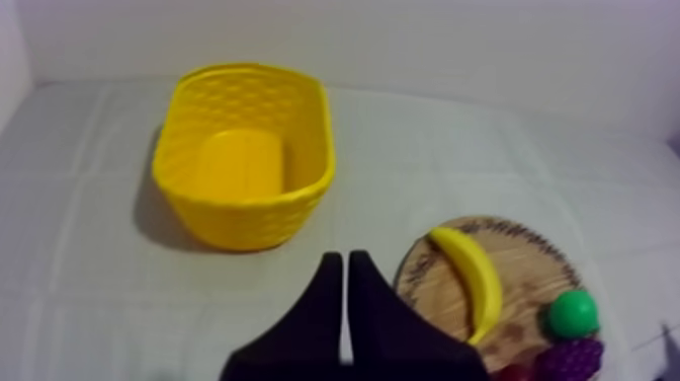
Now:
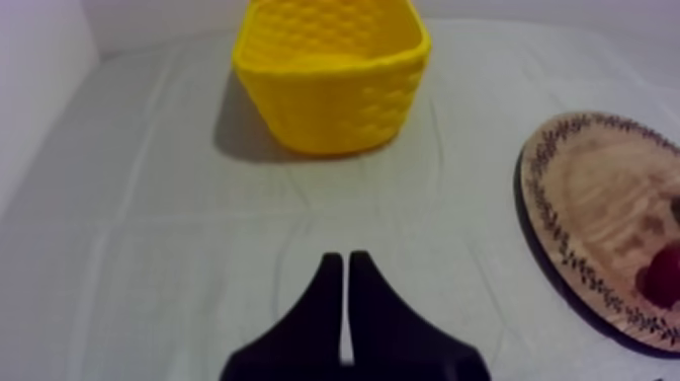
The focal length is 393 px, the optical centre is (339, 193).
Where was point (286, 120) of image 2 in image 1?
[198, 224]
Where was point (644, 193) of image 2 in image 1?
[513, 300]
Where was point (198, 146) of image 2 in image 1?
[120, 219]
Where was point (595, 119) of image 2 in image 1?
[485, 224]
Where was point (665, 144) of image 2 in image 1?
[548, 251]
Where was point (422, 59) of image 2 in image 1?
[323, 190]
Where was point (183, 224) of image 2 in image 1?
[108, 301]
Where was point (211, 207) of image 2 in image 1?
[132, 288]
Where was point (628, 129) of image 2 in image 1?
[515, 235]
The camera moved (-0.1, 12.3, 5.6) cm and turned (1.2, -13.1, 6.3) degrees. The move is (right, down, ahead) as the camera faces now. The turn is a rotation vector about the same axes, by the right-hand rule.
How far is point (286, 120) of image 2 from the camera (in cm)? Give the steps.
In image 1: (198, 224)
Lens distortion: too large to triangulate
Estimated depth ≈ 36.7 cm
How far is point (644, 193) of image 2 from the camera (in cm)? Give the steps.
In image 1: (513, 300)
Lens distortion: too large to triangulate
Estimated depth ≈ 35.2 cm
